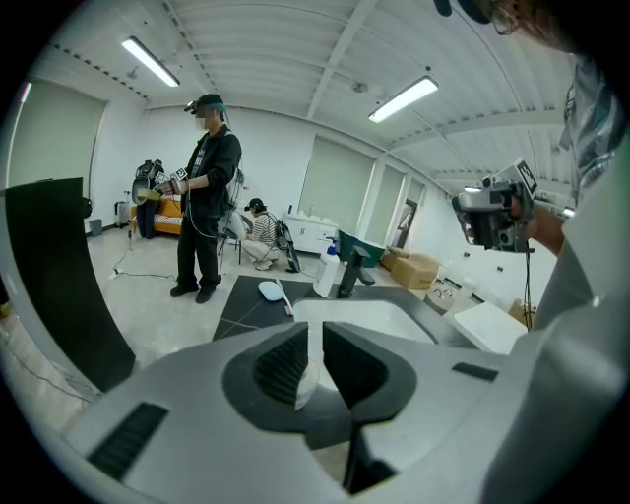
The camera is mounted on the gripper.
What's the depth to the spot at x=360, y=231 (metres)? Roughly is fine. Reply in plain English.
Around 3.5 meters.
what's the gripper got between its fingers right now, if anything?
a thin white handle-like object
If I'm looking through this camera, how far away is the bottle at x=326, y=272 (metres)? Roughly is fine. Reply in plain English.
It's about 0.5 meters away.
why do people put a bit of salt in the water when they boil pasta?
it seasons the pasta as it cooks, so it tastes less bland.
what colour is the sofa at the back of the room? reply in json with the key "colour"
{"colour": "orange"}
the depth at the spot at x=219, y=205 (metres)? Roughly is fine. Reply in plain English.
That's 1.0 meters.
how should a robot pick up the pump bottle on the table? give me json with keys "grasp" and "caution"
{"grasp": "close around the sides of the body and keep it upright", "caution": "don't press down on the pump or squeeze too hard, as it may squirt out what's inside"}
